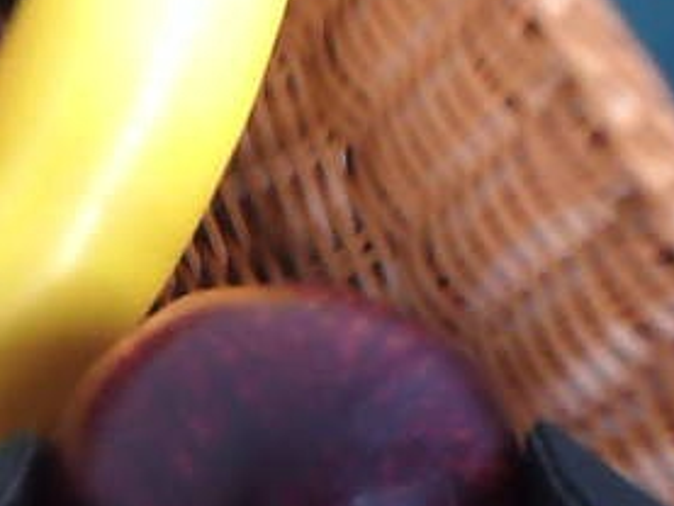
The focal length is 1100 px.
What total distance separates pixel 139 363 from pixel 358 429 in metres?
0.02

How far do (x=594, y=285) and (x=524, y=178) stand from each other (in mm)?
21

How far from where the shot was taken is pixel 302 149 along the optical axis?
217 mm

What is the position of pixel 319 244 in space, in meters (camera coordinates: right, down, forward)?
(-0.003, -0.002, 0.210)

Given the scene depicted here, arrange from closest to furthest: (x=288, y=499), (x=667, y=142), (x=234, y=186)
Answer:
1. (x=288, y=499)
2. (x=667, y=142)
3. (x=234, y=186)

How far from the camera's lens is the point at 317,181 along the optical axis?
216 millimetres

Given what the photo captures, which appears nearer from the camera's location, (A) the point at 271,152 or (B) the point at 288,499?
(B) the point at 288,499

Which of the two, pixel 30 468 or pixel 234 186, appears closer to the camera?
pixel 30 468

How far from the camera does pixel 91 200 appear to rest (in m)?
0.16

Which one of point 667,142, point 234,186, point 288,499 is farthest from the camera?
point 234,186

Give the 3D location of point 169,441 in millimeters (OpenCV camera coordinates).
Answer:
(-16, 18, 105)

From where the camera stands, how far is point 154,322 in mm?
120

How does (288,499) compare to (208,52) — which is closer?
(288,499)

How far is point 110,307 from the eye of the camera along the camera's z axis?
16.5 cm

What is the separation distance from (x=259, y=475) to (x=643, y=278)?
0.279 feet

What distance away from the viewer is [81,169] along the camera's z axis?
0.17m

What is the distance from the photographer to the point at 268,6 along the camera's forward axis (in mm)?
180

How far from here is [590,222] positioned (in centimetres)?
17.1

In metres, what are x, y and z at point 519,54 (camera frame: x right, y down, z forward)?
(0.029, -0.032, 0.176)

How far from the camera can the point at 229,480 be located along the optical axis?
0.10m

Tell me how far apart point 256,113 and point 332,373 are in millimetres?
119

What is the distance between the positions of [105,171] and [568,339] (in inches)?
3.07

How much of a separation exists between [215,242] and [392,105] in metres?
0.04
